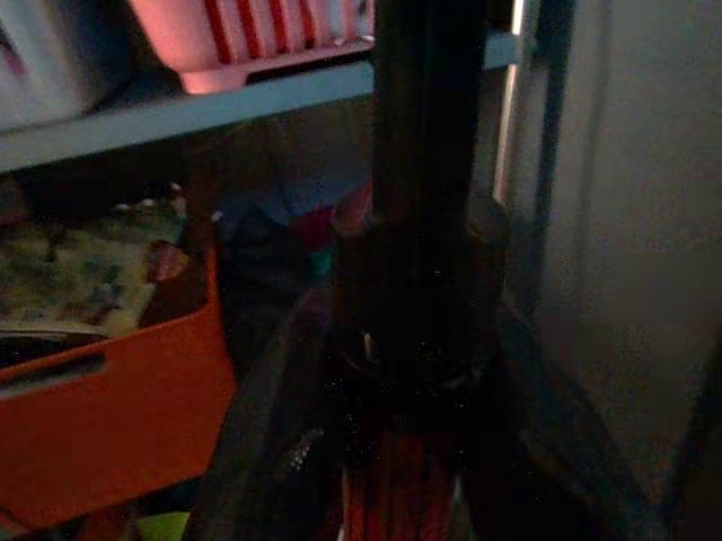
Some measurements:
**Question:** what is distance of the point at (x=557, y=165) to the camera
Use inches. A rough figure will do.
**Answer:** Looks like 17 inches.

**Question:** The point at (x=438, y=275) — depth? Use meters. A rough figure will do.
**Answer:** Maybe 0.06 meters.

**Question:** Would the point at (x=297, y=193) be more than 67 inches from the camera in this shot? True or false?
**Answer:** false

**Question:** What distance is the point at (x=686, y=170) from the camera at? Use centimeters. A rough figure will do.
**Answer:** 32 centimeters, roughly.

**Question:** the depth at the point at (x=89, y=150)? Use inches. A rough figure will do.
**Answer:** I'd estimate 12 inches.

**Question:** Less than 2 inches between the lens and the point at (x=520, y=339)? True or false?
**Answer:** false

